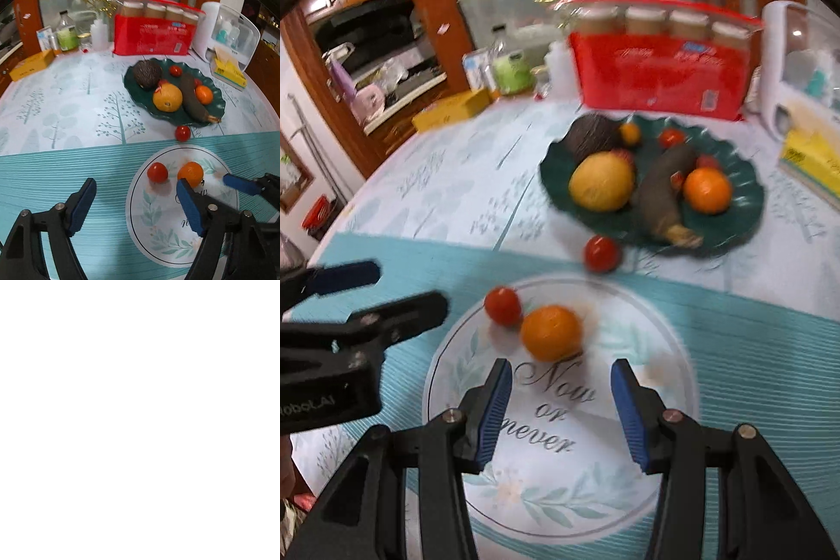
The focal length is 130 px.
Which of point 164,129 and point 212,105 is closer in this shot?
point 164,129

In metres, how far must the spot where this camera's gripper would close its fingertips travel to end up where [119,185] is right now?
0.061

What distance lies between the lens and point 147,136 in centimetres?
22.4

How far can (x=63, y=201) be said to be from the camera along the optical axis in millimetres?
156

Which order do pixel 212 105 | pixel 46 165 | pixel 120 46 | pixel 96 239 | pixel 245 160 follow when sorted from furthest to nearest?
pixel 120 46 → pixel 212 105 → pixel 245 160 → pixel 46 165 → pixel 96 239

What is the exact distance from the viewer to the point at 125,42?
321 mm

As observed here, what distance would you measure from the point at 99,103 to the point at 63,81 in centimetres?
15.8

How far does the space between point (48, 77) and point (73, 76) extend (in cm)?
9.8

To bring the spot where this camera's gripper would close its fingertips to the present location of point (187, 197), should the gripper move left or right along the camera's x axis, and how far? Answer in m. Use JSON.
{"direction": "right", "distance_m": 0.042}

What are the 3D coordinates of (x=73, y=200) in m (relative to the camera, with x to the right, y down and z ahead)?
(-0.045, 0.041, 0.076)

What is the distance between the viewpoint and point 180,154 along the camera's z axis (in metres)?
0.212

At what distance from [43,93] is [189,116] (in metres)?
0.358

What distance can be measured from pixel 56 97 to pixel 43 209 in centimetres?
24.4

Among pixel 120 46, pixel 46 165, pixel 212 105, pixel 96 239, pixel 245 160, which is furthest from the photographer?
pixel 120 46

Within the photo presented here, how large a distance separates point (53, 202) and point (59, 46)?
1.765 ft

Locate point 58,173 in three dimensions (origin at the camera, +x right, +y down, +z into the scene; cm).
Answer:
(-12.9, 5.2, 17.6)

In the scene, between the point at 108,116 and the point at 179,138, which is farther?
the point at 108,116

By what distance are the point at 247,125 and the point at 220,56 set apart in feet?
0.819

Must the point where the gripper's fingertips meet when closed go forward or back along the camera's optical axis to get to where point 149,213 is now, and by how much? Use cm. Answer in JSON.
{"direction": "forward", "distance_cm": 3.4}

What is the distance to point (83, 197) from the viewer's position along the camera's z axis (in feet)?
0.273

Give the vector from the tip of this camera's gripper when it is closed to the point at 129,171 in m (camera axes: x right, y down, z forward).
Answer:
(-0.011, 0.006, 0.062)

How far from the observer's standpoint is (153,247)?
13.8 cm

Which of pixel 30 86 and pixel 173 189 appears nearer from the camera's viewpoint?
pixel 173 189

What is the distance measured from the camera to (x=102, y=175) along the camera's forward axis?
0.604 ft

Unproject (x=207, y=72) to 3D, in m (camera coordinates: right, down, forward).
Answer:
(0.238, -0.240, 0.378)

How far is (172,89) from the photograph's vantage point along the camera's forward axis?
21.7 centimetres

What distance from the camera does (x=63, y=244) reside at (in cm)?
4.0
